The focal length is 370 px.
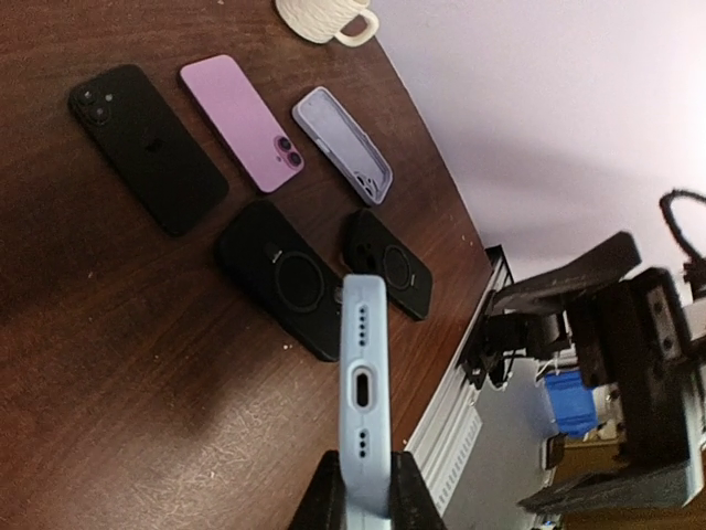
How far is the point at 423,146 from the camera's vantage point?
585 millimetres

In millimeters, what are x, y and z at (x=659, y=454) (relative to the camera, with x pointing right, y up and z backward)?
(148, -89, -130)

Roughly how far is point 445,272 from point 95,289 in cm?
45.0

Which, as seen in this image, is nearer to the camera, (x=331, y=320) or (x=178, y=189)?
(x=178, y=189)

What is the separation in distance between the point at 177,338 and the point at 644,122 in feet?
2.35

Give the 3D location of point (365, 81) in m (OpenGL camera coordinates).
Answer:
(0.003, 0.290, -0.502)

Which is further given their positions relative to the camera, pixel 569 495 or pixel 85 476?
pixel 85 476

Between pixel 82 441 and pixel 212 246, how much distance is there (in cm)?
17.2

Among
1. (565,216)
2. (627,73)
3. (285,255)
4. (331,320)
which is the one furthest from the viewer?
(565,216)

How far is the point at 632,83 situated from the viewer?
0.45m

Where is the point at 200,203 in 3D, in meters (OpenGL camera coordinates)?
(-0.126, 0.056, -0.266)

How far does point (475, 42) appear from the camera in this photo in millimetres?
551

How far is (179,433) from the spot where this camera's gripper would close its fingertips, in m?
0.19

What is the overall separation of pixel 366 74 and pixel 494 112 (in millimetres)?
248

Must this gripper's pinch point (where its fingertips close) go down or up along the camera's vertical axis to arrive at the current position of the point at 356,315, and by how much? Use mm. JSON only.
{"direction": "up", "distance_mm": 43}

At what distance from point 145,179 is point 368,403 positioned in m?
0.24

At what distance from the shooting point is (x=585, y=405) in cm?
76.5

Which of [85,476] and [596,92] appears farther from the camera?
[596,92]

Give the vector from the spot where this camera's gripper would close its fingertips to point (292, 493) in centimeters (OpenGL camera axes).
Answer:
(-6.0, -12.7, -17.7)

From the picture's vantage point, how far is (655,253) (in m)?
0.56

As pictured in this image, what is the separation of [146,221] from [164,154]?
56 millimetres

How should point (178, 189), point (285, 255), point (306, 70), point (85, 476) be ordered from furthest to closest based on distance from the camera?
point (306, 70) > point (285, 255) > point (178, 189) > point (85, 476)

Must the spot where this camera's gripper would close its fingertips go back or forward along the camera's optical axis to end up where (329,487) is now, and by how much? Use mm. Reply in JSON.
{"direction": "back", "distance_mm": 21}

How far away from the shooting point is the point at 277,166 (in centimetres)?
33.1

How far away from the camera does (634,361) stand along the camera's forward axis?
0.528ft

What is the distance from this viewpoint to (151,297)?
228 mm

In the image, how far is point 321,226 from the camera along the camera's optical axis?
369mm
